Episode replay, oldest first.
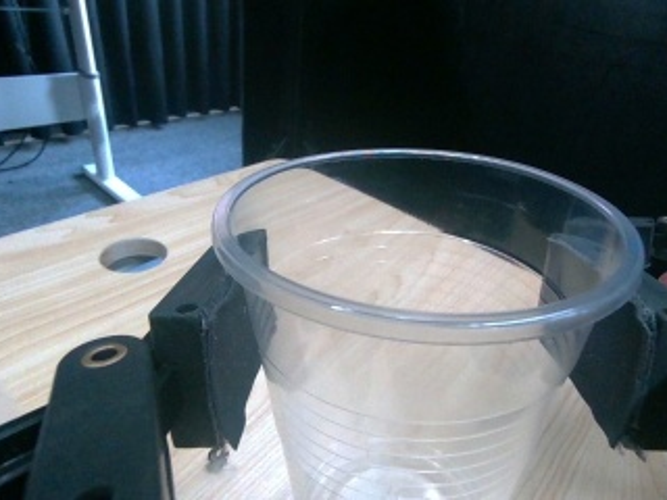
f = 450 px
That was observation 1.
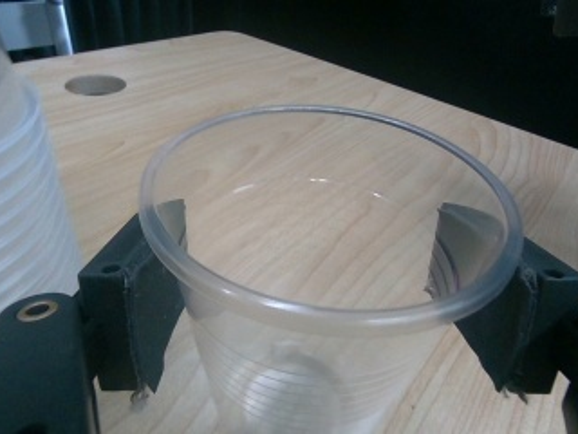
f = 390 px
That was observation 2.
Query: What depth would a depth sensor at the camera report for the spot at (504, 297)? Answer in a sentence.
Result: The image puts the spot at (504, 297) at a depth of 77 millimeters.
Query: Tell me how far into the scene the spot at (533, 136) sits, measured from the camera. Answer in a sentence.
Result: From the viewpoint of this photo, the spot at (533, 136) is 365 millimeters away.
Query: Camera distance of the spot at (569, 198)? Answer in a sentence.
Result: Looking through the camera, the spot at (569, 198) is about 281 millimeters away.
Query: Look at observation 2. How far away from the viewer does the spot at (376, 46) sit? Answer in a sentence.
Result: The image puts the spot at (376, 46) at a depth of 1195 millimeters.
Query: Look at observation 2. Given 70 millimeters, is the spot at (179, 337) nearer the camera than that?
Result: no
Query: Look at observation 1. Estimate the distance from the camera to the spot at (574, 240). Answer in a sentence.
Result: The camera depth at the spot at (574, 240) is 94 millimeters.
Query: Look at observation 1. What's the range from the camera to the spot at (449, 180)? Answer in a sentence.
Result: The image puts the spot at (449, 180) at a depth of 131 millimeters.
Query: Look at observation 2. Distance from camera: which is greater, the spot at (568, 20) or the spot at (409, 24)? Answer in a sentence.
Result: Between the spot at (568, 20) and the spot at (409, 24), the object deeper in the scene is the spot at (409, 24).
